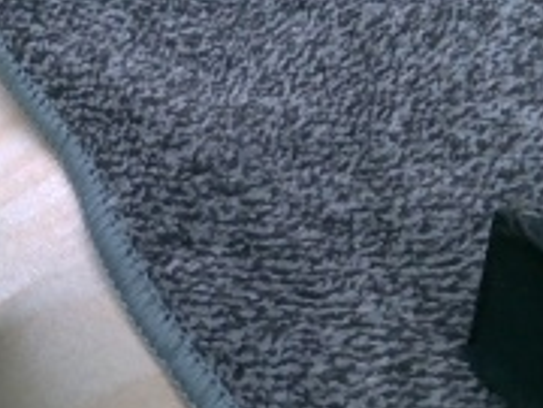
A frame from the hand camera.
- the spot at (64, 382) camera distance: 9.7 cm
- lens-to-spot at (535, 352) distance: 8.5 cm
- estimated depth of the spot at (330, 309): 9.2 cm
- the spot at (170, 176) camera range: 9.7 cm
